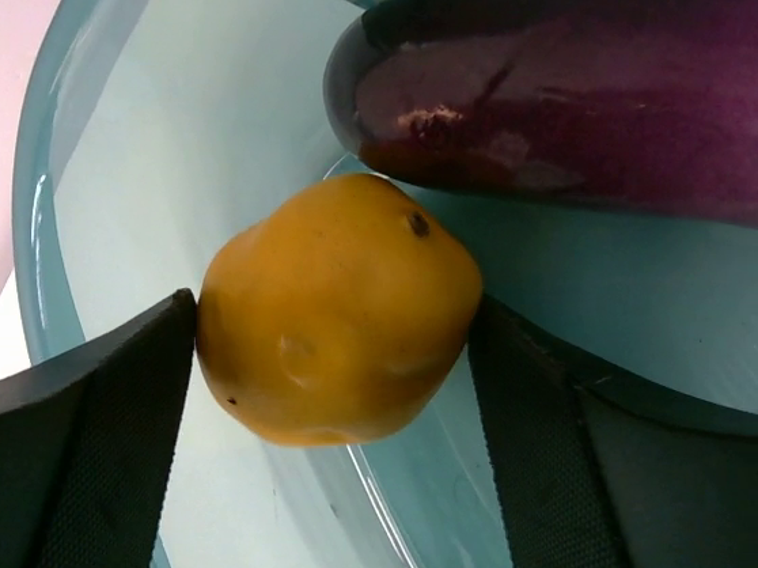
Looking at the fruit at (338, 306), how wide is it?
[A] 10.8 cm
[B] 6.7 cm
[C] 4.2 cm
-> B
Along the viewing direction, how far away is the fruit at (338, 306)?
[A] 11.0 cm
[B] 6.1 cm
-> A
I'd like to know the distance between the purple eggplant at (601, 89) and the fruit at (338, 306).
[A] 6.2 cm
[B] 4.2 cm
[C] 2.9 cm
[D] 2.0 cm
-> A
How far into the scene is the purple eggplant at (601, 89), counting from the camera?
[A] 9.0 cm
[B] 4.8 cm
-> A
